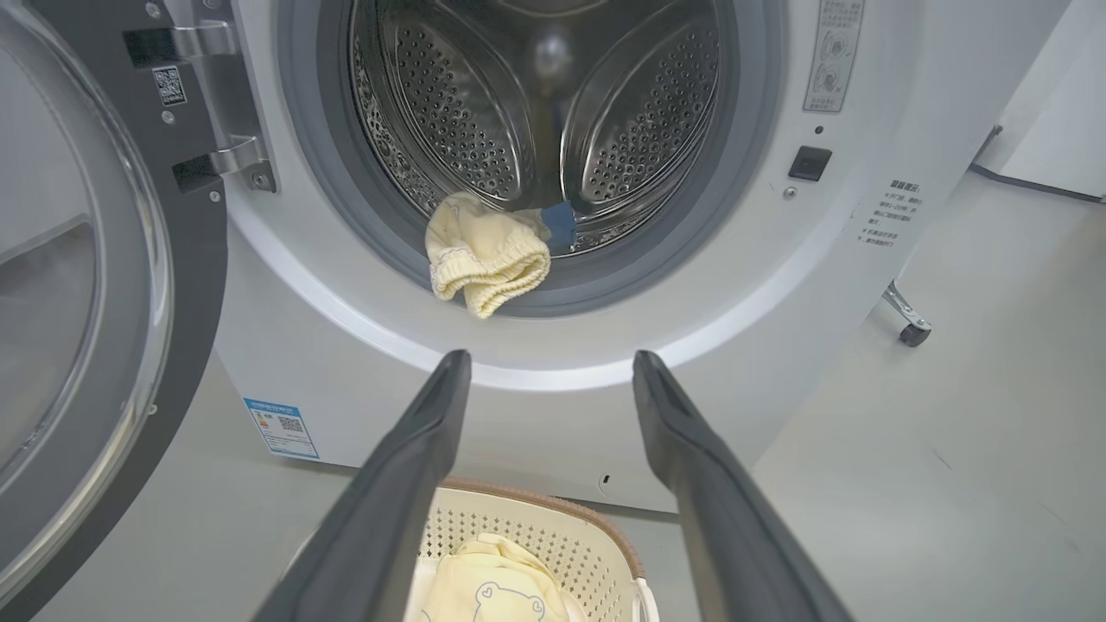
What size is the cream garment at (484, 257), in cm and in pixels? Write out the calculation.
Real size ≈ 10.6 cm
Edges: (426, 244), (547, 273)
Size in the image = √((547 − 426)² + (273 − 244)²) = 124 px
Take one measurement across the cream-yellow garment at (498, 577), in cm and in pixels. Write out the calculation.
Real size ≈ 12.3 cm
Edges: (434, 577), (554, 577)
Size in the image = 554 − 434 = 120 px
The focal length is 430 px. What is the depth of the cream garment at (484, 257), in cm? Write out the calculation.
Depth = focal length × real size ÷ size in the image = 430 × 10.6 ÷ 124 = 36.8 cm
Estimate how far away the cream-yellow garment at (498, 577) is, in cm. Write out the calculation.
Depth = focal length × real size ÷ size in the image = 430 × 12.3 ÷ 120 = 44.1 cm
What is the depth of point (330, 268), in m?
0.36
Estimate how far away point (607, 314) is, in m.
0.38
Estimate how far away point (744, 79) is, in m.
0.25
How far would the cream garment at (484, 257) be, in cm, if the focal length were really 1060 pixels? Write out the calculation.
Depth = focal length × real size ÷ size in the image = 1060 × 10.6 ÷ 124 = 90.6 cm
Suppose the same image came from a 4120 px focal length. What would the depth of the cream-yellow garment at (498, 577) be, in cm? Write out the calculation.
Depth = focal length × real size ÷ size in the image = 4120 × 12.3 ÷ 120 = 422.3 cm
